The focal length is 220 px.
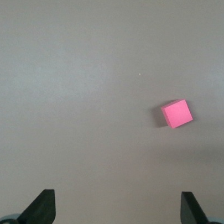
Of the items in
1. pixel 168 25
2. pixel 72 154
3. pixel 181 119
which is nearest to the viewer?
pixel 181 119

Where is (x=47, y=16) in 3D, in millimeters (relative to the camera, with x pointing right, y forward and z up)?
(-177, 621, 263)

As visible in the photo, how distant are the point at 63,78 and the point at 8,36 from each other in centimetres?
18.9

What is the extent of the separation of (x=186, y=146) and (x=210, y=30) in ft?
1.110

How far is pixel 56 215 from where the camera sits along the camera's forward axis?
659 mm

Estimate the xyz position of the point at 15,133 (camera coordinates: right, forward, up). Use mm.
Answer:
(-280, 651, -64)

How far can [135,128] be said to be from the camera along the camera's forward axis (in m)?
0.621

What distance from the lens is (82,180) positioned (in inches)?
25.38

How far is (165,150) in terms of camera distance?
61.8 cm

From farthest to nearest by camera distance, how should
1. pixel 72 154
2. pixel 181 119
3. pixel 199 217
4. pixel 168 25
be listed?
pixel 72 154 > pixel 168 25 > pixel 181 119 > pixel 199 217

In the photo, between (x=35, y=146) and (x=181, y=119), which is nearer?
(x=181, y=119)

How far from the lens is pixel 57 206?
656 millimetres

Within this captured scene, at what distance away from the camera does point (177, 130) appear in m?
0.611

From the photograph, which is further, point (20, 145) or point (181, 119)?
point (20, 145)

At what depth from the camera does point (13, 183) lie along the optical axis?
0.662m

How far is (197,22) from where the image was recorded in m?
0.588

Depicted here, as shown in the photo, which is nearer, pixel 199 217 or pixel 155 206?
pixel 199 217

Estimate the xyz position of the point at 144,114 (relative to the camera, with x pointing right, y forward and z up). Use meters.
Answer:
(0.093, 0.616, -0.007)

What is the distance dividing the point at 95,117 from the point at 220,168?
1.319ft

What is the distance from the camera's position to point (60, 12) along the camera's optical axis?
0.617 metres

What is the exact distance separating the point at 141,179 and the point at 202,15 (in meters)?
0.499

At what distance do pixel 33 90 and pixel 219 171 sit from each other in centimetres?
59.7

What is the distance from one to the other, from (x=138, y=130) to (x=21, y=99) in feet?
1.142
